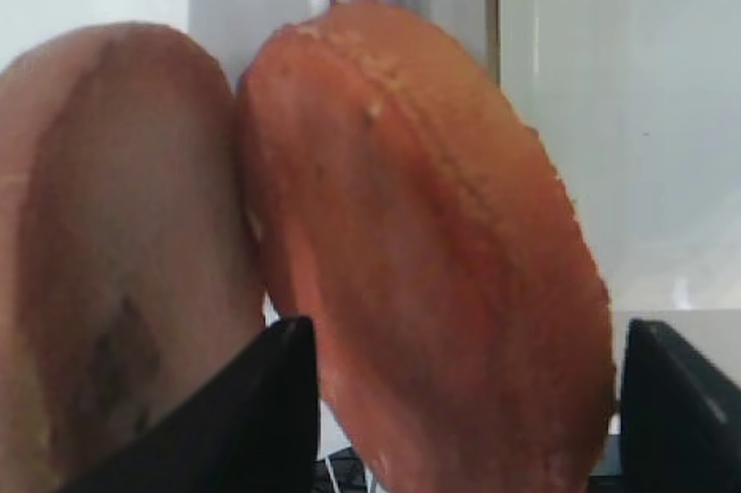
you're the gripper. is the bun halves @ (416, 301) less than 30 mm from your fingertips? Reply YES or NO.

YES.

